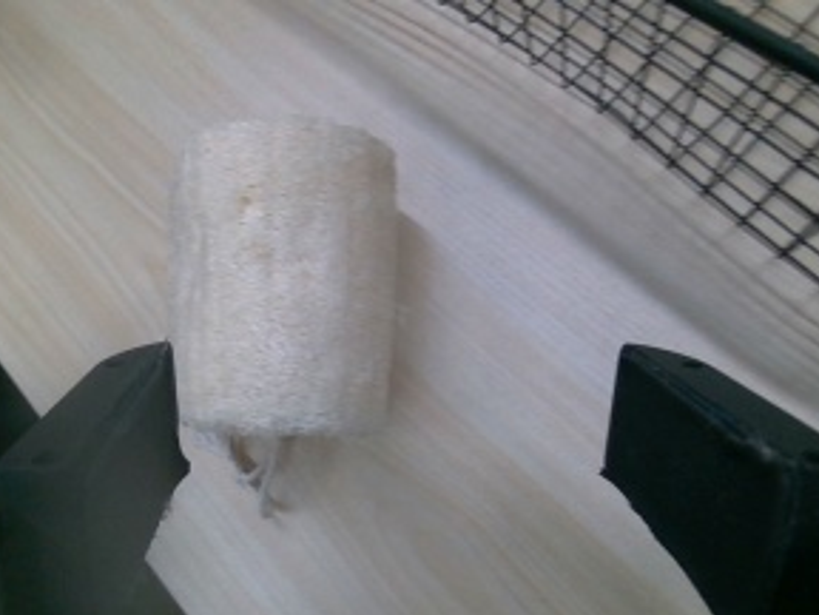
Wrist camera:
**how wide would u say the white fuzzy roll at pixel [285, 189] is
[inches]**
2.3

